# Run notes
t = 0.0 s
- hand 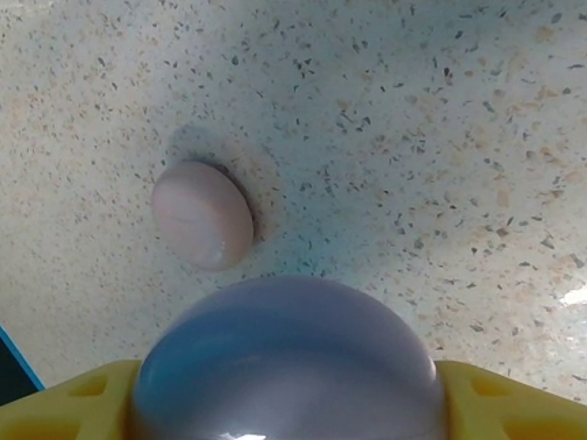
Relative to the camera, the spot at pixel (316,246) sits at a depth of twenty-one centimetres.
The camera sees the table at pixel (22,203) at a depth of thirty-seven centimetres.
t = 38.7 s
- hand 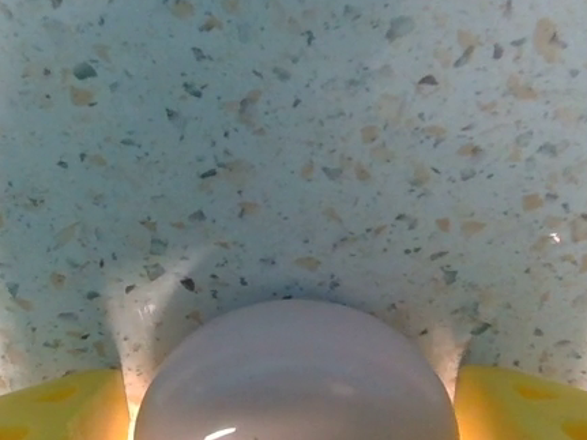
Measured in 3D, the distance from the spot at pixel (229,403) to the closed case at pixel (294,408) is one centimetre.
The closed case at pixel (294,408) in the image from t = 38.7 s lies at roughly eight centimetres from the camera.
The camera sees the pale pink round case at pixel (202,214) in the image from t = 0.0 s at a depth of twenty-one centimetres.
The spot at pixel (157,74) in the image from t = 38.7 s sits seven centimetres from the camera.
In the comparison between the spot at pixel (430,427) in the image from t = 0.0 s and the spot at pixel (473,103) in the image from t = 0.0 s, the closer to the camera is the spot at pixel (430,427) in the image from t = 0.0 s.
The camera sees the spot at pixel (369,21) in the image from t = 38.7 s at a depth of seven centimetres.
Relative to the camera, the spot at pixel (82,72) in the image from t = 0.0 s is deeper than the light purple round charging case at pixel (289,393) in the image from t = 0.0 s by seventeen centimetres.
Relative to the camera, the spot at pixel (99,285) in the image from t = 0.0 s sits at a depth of thirty-five centimetres.
